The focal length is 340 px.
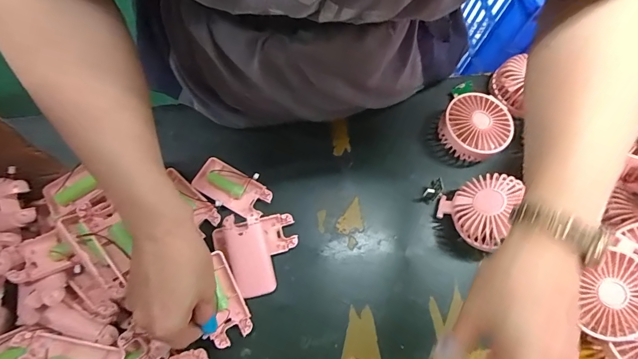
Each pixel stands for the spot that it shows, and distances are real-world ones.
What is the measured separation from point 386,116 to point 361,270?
0.22m

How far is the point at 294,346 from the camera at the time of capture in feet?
1.24

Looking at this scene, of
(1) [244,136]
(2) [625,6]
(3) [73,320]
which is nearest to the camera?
(2) [625,6]

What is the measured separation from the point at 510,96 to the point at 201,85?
405mm

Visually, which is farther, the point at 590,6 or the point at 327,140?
the point at 327,140

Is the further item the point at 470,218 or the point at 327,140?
the point at 327,140

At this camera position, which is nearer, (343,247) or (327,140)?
(343,247)

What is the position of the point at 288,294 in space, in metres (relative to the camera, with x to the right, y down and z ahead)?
(-0.036, 0.133, 0.397)

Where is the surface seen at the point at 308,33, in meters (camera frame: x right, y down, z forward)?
(-0.008, -0.114, 0.267)

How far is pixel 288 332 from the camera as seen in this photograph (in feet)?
1.25

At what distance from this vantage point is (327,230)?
42.2 cm

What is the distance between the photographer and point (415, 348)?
38.1 centimetres

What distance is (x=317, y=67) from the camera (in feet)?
0.95

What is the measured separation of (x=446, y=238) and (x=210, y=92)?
1.101ft

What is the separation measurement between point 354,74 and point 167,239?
8.40 inches

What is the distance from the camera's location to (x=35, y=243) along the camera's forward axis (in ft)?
1.11

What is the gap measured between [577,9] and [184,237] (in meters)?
0.33

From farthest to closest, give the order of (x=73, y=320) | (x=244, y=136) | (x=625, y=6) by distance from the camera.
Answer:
1. (x=244, y=136)
2. (x=73, y=320)
3. (x=625, y=6)

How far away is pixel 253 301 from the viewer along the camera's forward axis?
386 millimetres

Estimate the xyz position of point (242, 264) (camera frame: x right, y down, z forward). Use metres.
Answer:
(-0.086, 0.095, 0.380)

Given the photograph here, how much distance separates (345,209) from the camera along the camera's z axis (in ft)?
1.42

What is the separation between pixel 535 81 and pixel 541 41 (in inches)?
1.16

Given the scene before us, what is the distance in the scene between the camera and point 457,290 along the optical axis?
1.331ft
